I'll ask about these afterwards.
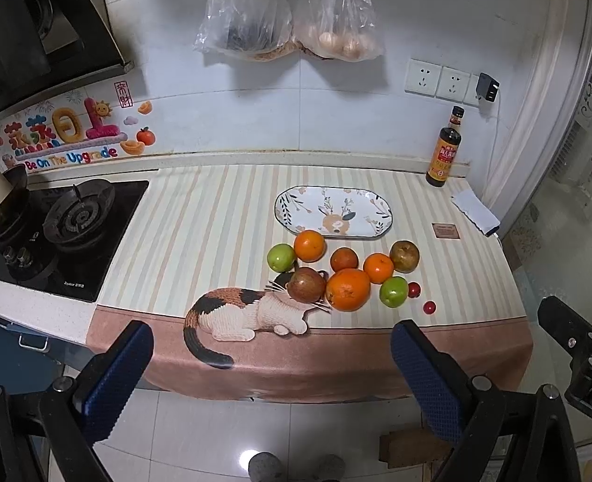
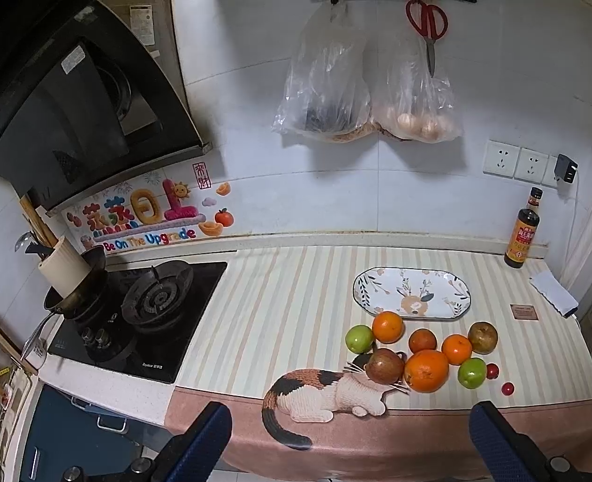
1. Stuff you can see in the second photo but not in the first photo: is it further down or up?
up
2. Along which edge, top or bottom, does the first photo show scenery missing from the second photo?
bottom
